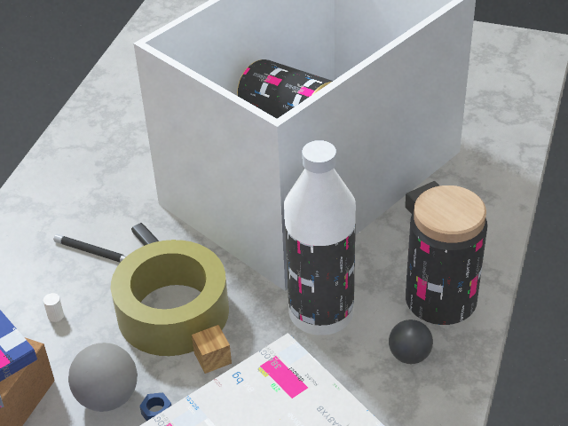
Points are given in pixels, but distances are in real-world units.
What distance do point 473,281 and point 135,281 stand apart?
1.110ft

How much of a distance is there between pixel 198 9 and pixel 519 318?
1241 millimetres

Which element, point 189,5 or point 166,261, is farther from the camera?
point 189,5

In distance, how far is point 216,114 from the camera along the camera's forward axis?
1.020m

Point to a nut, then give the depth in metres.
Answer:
(153, 402), 1.003 metres

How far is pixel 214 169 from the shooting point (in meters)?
1.079

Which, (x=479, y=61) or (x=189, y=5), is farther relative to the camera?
(x=189, y=5)

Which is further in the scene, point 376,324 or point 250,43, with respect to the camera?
point 250,43

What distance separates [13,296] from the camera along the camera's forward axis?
3.659 feet

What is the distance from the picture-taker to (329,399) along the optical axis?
0.974 meters

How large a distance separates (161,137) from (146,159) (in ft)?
0.502

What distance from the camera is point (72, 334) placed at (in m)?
1.075

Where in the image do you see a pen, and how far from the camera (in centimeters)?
[89,248], 115.2 centimeters

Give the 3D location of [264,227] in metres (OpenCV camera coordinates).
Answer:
(-0.019, 0.015, 1.068)

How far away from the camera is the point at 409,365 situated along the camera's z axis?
3.387 feet

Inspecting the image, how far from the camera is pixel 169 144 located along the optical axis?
3.670 ft

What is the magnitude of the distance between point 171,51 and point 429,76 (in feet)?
0.889

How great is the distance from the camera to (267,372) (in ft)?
3.280

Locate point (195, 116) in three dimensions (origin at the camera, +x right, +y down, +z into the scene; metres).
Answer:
(-0.087, -0.095, 1.050)
